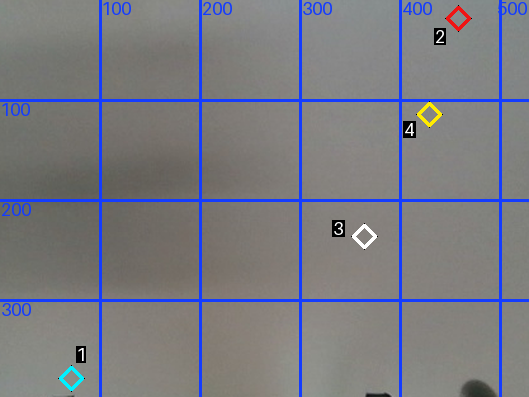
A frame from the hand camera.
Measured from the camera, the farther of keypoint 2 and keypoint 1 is keypoint 1.
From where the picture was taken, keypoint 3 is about 570 mm away.
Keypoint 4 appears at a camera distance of 515 mm.
